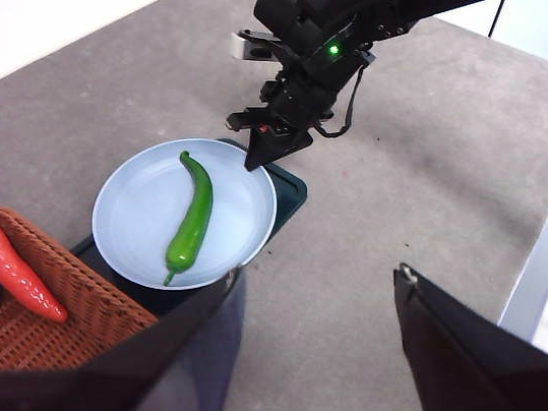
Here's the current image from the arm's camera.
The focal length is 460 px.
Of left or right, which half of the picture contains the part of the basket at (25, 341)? left
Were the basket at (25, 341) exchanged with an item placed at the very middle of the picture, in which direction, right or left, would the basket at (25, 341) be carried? right
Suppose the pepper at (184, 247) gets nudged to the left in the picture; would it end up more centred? no
